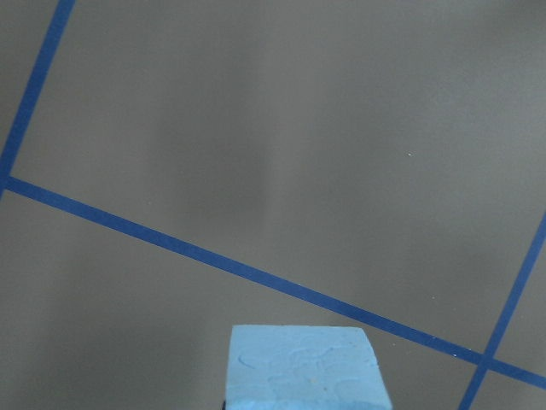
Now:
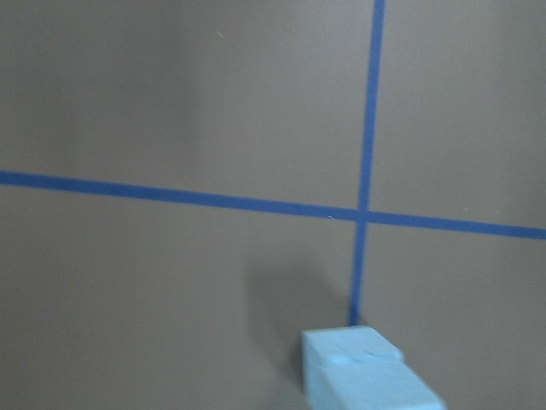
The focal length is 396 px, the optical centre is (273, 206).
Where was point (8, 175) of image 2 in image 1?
[168, 238]
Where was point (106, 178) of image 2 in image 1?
[257, 263]
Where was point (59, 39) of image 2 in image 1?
[255, 120]
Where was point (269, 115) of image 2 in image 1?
[429, 242]
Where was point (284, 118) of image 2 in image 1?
[443, 248]
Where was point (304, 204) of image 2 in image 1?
[434, 336]
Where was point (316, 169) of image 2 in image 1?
[457, 306]
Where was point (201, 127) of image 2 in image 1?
[361, 238]
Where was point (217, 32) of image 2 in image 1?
[406, 149]
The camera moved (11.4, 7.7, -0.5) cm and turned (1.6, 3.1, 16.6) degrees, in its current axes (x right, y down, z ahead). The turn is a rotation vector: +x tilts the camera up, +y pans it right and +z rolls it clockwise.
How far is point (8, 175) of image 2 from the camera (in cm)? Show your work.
Match in image 1: (168, 238)
Lens distortion: small
Corrected for the turn = (168, 238) rotated by (-1.6, -3.1, -16.6) degrees = (160, 282)
Parallax in x = 160 - 8 = 152 px
Pixels from centre = 160 - 273 = -113 px
Depth = (focal length · move right - pixels from centre · move ahead) / parallax = (396 · 11.4 - (-113) · (-0.5)) / 152 = (4514.4 - 56.5) / 152 = 4457.9 / 152 = 29.3 cm
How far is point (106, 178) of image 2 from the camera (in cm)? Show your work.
Match in image 1: (257, 263)
Lens distortion: small
Corrected for the turn = (257, 263) rotated by (-1.6, -3.1, -16.6) degrees = (254, 280)
Parallax in x = 254 - 106 = 148 px
Pixels from centre = 254 - 273 = -19 px
Depth = (focal length · move right - pixels from centre · move ahead) / parallax = (396 · 11.4 - (-19) · (-0.5)) / 148 = (4514.4 - 9.5) / 148 = 4504.9 / 148 = 30.4 cm
